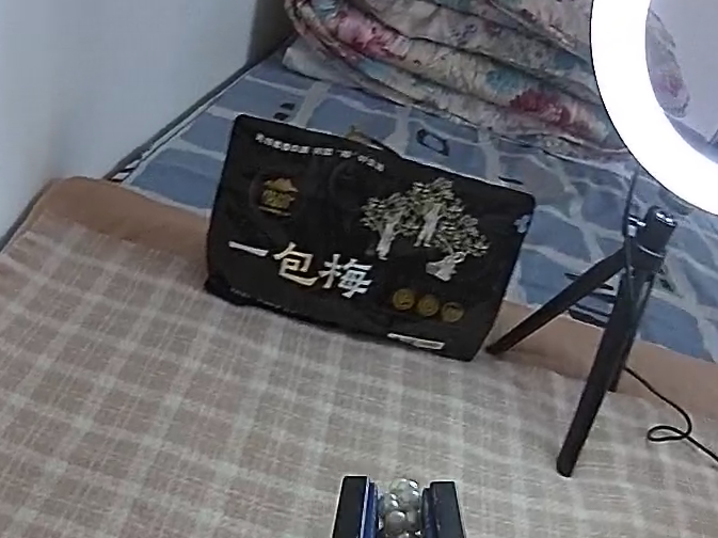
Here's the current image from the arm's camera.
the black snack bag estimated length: 0.23 m
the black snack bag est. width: 0.14 m
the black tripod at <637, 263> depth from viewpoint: 0.45 m
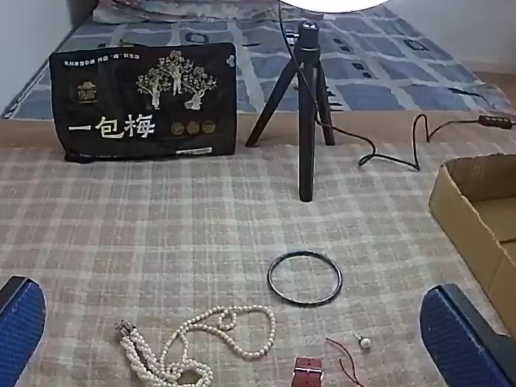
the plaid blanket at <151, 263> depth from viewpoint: 0.43 m
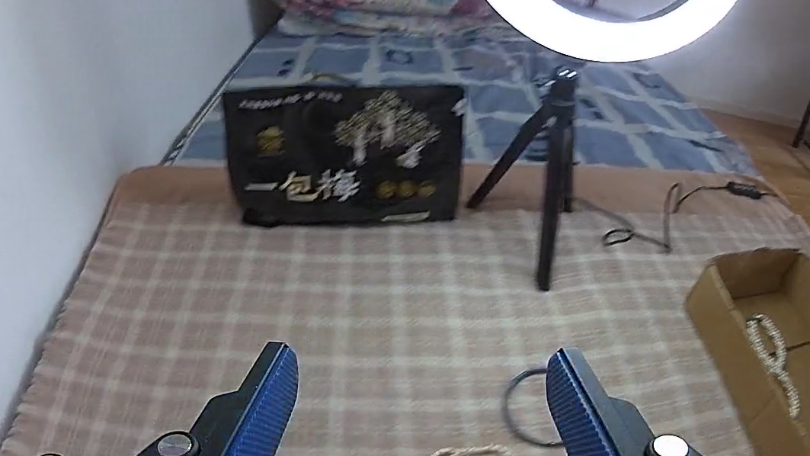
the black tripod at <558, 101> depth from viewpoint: 0.40 m
